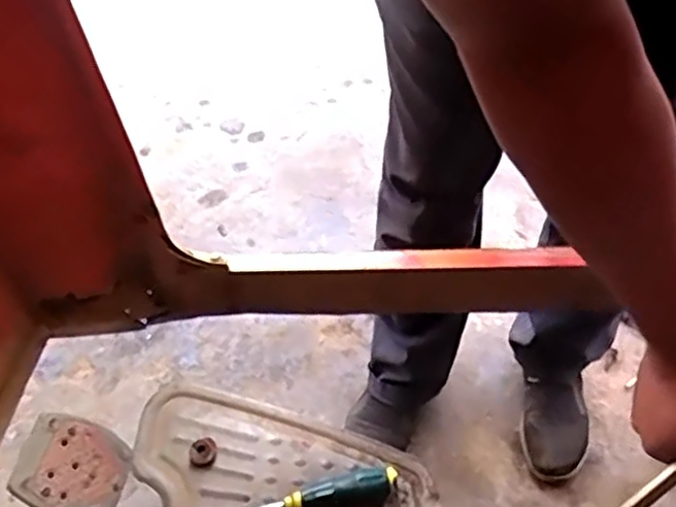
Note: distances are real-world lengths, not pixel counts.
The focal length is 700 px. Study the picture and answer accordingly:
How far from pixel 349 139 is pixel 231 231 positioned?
35.5cm

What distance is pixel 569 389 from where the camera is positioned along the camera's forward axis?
3.445ft

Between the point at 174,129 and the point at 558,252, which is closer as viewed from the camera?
the point at 558,252

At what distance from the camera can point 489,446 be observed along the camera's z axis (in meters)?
1.048

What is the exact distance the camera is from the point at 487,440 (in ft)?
3.458

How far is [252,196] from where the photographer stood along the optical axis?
4.973 ft

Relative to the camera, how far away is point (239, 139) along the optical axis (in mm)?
1640

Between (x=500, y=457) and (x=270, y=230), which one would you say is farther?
(x=270, y=230)

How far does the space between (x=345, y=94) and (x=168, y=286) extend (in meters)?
1.031

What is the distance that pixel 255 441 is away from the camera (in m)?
0.719

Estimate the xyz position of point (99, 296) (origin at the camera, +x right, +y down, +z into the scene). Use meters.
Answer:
(-0.265, 0.048, 0.809)

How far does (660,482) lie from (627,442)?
566mm

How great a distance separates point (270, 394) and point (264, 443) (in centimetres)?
43.5

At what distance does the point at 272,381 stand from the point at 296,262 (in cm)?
45.1

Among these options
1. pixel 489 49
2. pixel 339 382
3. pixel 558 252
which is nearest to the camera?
pixel 489 49

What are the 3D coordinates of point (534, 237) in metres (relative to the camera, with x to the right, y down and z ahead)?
(0.398, -0.032, 1.400)

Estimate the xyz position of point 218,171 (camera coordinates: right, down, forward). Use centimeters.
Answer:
(-25.7, -17.8, 156.0)

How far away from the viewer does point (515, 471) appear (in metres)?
1.017

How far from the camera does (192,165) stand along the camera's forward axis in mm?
1565

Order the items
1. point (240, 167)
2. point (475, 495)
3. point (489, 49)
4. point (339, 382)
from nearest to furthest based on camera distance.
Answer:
1. point (489, 49)
2. point (475, 495)
3. point (339, 382)
4. point (240, 167)

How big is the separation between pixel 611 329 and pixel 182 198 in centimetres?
89.7

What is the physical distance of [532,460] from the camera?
3.262ft

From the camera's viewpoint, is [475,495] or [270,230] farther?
[270,230]
